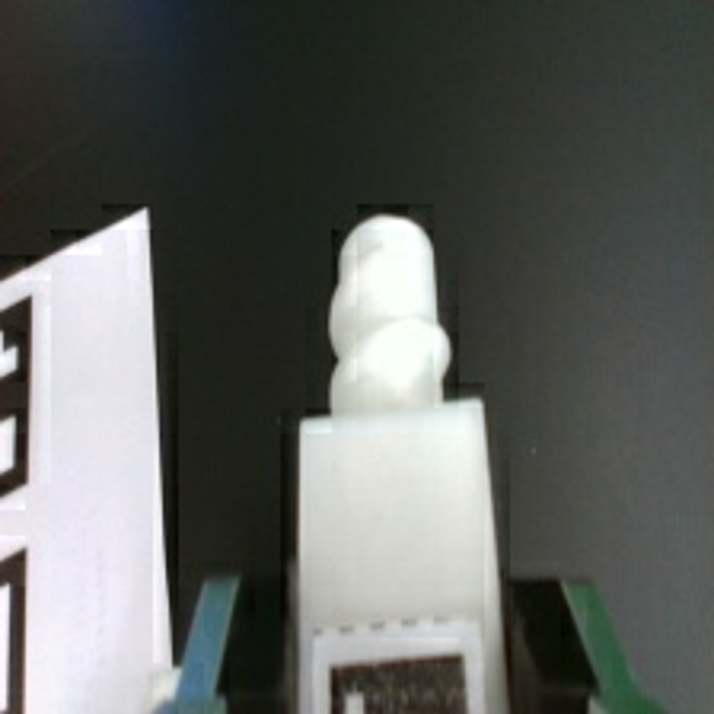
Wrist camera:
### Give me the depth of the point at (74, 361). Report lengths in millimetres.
200 millimeters

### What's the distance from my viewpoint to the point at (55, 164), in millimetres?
229 millimeters

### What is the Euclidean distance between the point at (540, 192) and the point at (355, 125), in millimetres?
78 millimeters

